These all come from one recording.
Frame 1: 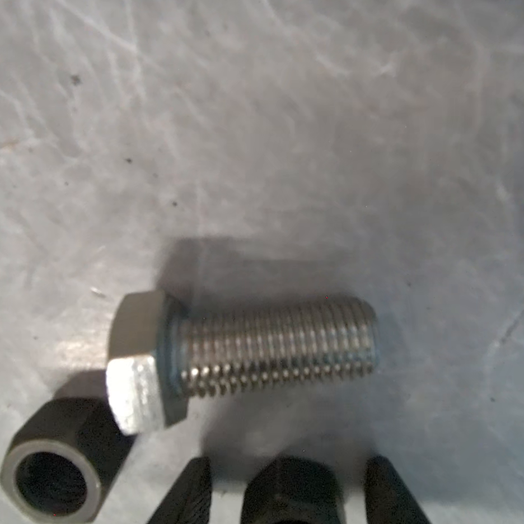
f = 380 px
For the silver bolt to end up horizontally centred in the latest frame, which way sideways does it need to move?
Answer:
right
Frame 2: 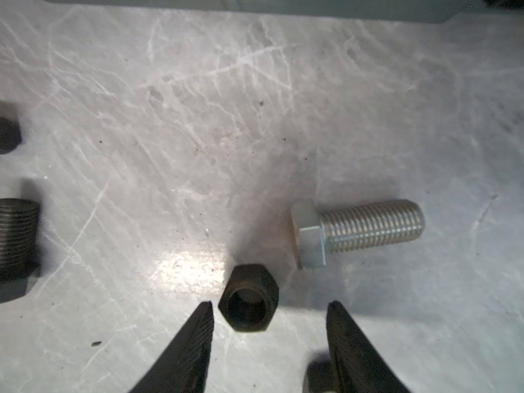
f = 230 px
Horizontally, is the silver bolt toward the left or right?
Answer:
right
